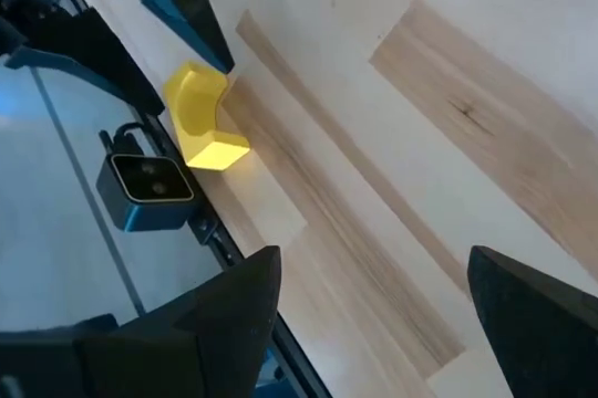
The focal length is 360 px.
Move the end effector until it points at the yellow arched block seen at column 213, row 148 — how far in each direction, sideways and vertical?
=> 89 mm left and 10 mm up in the gripper's own frame.
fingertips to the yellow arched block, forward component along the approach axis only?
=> 118 mm.
